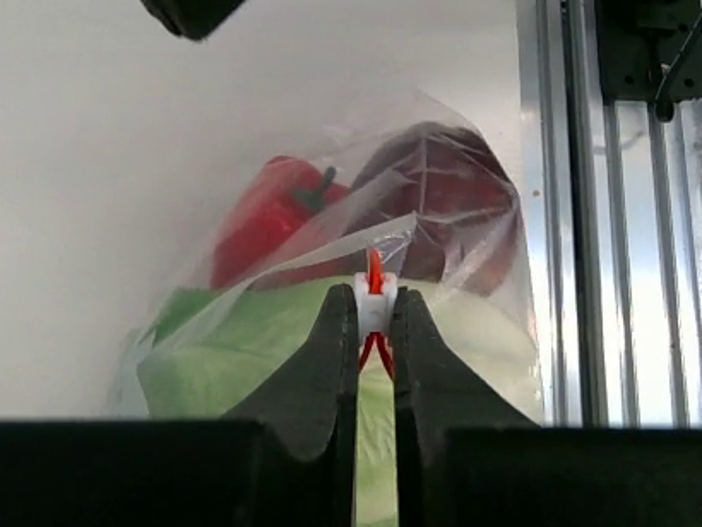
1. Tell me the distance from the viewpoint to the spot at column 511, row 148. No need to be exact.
Roughly 41 cm.
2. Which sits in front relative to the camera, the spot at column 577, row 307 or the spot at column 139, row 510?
The spot at column 139, row 510.
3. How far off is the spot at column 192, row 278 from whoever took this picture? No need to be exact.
Roughly 38 cm.
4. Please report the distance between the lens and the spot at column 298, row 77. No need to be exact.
Roughly 42 cm.
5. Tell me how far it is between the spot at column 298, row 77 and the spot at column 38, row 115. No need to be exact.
Roughly 16 cm.
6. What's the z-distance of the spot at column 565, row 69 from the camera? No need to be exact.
Roughly 43 cm.
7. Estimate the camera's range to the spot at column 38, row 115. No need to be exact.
Roughly 42 cm.
